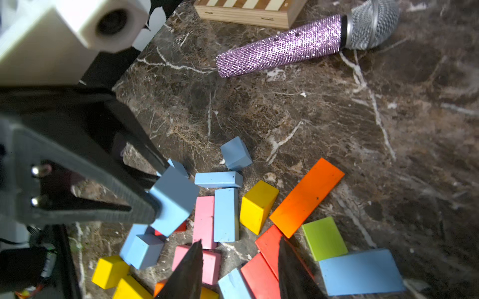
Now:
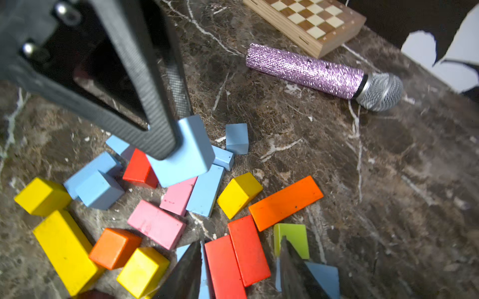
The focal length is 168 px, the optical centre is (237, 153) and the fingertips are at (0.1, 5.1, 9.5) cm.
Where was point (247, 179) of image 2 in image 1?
[259, 189]
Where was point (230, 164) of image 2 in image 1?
[237, 182]
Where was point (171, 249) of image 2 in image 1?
[214, 281]
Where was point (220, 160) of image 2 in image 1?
[227, 183]
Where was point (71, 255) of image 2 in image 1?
out of view
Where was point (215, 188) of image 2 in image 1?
[233, 210]
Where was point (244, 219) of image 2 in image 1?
[269, 231]
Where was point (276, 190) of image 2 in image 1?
[293, 187]
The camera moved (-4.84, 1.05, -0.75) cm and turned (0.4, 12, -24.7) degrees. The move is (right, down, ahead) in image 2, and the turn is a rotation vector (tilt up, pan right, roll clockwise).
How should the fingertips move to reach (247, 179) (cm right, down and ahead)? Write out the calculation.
Same point in image 1: (259, 189)
Lens distortion: small
Without the rotation = (259, 189) rotated by (-0.4, -12, 24.7) degrees = (207, 189)
Disparity in x = 207 - 247 = -40 px
Pixels from centre = 207 - 237 = -30 px
Depth = (focal length · move right - pixels from centre · move ahead) / disparity = (168 · (-4.84) - (-30) · (-0.75)) / (-40) = (-813.12 - 22.5) / (-40) = -835.62 / (-40) = 20.9 cm
Right of the camera ≈ 1.3 cm
Down from the camera ≈ 3.0 cm
Offset = (right, down, depth) - fingertips = (1.3, 3.0, 20.9) - (0.1, 5.1, 9.5) = (1.2, -2.1, 11.4) cm
Between the fingers? no
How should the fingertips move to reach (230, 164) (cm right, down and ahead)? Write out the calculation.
Same point in image 1: (237, 182)
Lens distortion: small
Without the rotation = (237, 182) rotated by (-0.4, -12, 24.7) degrees = (189, 174)
Disparity in x = 189 - 230 = -41 px
Pixels from centre = 189 - 237 = -48 px
Depth = (focal length · move right - pixels from centre · move ahead) / disparity = (168 · (-4.84) - (-48) · (-0.75)) / (-41) = (-813.12 - 36) / (-41) = -849.12 / (-41) = 20.7 cm
Right of the camera ≈ -0.9 cm
Down from the camera ≈ 1.2 cm
Offset = (right, down, depth) - fingertips = (-0.9, 1.2, 20.7) - (0.1, 5.1, 9.5) = (-1.0, -3.9, 11.2) cm
Between the fingers? no
